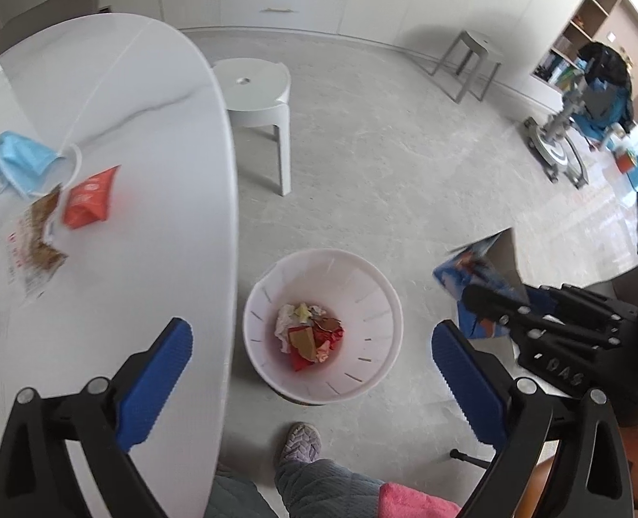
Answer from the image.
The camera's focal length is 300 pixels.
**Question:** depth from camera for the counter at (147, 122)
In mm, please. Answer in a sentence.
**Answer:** From where the picture was taken, the counter at (147, 122) is about 264 mm away.

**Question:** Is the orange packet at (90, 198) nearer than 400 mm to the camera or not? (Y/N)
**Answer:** Y

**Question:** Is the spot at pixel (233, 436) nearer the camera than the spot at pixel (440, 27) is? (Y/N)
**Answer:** Y

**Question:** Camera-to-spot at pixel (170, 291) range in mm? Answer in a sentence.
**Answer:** From the lens, the spot at pixel (170, 291) is about 214 mm away.

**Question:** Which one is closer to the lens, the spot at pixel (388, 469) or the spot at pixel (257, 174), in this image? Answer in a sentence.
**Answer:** The spot at pixel (388, 469) and the spot at pixel (257, 174) differ in depth, and the closer of them is the spot at pixel (388, 469).

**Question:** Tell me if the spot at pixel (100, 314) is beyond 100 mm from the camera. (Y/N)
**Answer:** Y

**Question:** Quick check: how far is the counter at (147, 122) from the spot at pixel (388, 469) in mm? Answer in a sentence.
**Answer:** The counter at (147, 122) and the spot at pixel (388, 469) are 1137 mm apart.

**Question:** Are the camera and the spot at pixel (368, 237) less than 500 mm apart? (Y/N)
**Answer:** N

